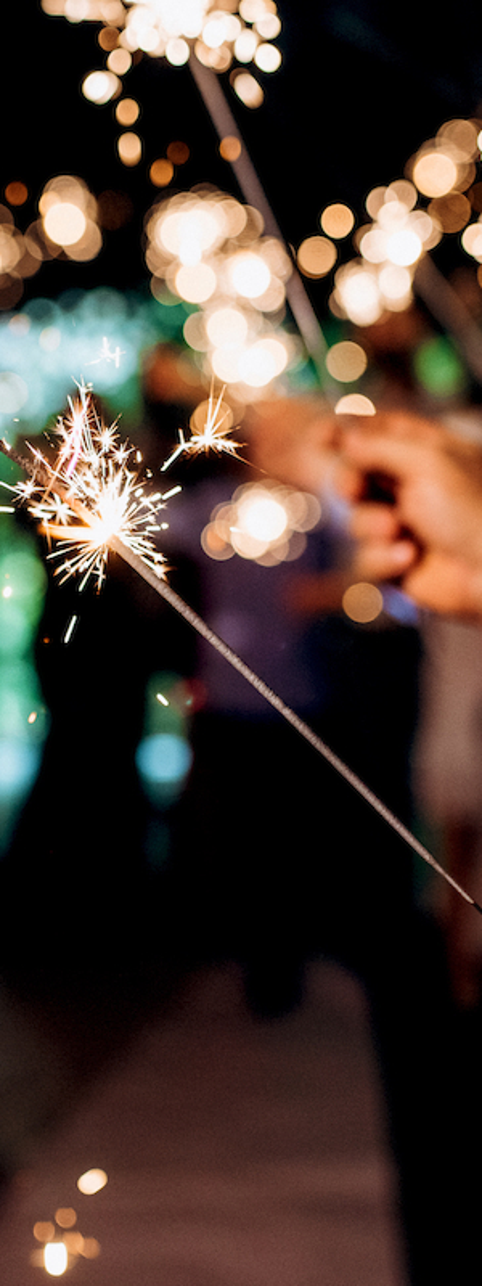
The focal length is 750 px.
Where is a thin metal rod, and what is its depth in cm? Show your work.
Position in the image: (264, 208)
Edges: (193, 53), (325, 391)
Span in the image = sqrt((325 - 193)^2 + (391 - 53)^2) = 363 px
True span: about 17.0 cm
Distance = focal length * true span / span in the image = 750 * 17.0 / 363 = 35.1 cm
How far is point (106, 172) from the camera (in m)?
0.352
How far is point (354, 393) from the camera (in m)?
0.344
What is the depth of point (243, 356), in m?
0.353
